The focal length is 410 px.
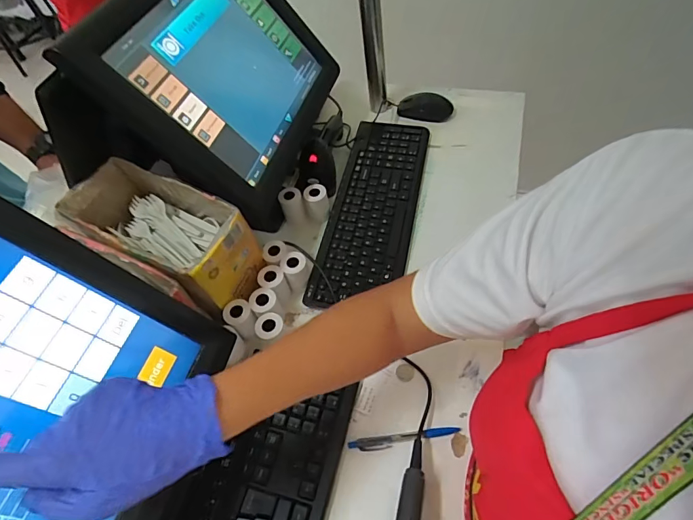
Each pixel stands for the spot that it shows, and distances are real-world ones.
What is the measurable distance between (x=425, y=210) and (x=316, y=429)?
0.388m

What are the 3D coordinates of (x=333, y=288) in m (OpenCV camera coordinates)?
(-0.019, 0.043, 0.612)

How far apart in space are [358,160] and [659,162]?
57.9 cm

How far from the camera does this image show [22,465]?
26.3 cm

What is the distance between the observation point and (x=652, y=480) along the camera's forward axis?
20.1 cm

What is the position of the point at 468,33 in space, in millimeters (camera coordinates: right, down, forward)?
(249, -463, 832)

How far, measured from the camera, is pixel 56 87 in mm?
470

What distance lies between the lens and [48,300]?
1.168 feet

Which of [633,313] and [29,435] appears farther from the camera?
[29,435]

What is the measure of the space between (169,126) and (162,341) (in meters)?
0.261

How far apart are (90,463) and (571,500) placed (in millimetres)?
299

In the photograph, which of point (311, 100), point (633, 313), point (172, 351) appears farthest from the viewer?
point (311, 100)

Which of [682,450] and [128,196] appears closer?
[682,450]

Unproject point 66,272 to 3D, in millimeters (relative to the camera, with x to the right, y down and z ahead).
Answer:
(-250, 11, 367)

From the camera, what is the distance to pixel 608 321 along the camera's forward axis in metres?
0.225

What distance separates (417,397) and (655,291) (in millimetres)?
372

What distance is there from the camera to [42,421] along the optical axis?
1.110 feet

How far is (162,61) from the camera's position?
1.730ft

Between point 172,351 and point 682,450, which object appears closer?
point 682,450

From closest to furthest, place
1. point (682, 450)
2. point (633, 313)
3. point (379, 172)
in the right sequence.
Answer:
point (682, 450) < point (633, 313) < point (379, 172)

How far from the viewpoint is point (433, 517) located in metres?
0.457

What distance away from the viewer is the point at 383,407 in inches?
20.83

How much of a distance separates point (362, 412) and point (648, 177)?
1.378ft
